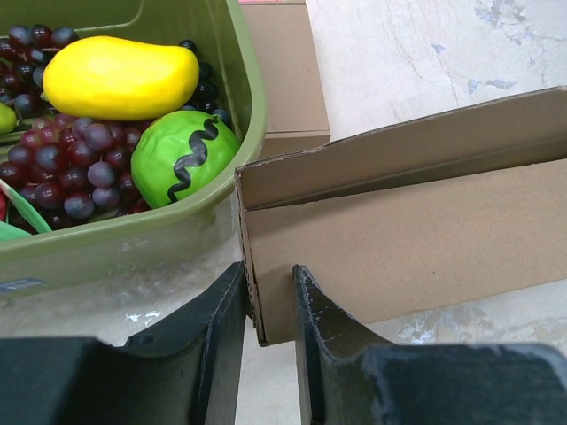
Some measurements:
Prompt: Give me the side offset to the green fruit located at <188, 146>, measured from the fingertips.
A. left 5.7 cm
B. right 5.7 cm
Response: A

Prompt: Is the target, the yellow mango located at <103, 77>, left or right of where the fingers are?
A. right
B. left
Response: B

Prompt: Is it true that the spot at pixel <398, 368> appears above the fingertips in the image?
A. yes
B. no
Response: B

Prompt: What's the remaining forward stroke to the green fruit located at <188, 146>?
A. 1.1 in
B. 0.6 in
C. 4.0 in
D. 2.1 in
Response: C

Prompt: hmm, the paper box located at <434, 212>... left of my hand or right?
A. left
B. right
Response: B

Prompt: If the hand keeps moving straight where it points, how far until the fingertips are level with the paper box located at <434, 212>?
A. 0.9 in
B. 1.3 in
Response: B

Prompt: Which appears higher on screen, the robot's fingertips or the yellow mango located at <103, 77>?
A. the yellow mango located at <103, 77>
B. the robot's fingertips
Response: A

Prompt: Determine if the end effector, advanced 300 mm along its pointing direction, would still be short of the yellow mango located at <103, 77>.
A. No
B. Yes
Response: A

